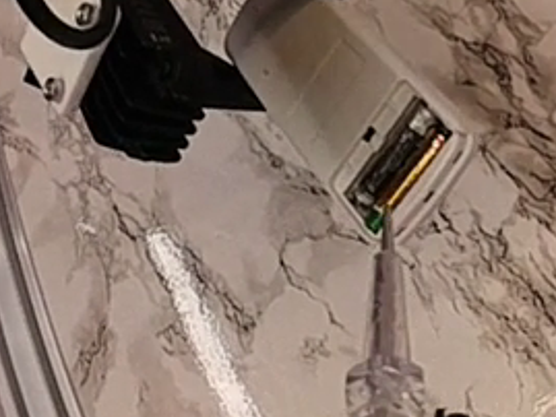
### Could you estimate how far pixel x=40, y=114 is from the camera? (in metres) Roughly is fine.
Roughly 0.50 metres from the viewpoint.

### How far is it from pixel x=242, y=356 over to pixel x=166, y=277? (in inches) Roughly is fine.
They're about 3 inches apart.

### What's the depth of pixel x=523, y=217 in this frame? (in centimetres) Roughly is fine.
I'd estimate 35 centimetres.

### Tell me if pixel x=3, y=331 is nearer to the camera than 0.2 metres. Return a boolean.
False

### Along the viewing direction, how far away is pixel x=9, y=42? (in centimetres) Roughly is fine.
54 centimetres or so.

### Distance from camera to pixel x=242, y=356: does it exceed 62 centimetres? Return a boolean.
False

